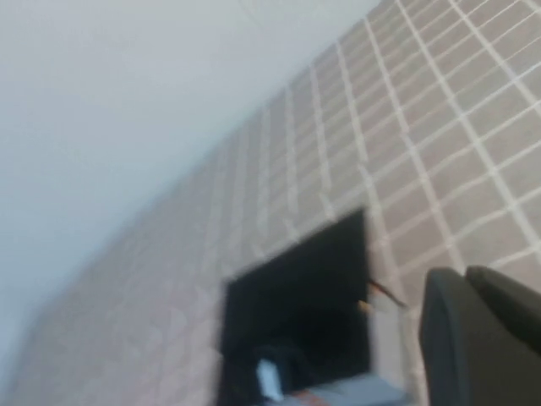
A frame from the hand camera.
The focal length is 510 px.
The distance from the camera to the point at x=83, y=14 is 68.6 cm.
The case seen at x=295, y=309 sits 38.2 cm from the camera.
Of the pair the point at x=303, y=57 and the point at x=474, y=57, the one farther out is the point at x=303, y=57.
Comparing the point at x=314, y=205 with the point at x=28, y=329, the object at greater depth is the point at x=28, y=329.
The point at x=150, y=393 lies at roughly 55.9 cm from the camera.
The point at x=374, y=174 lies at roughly 47.2 cm from the camera.
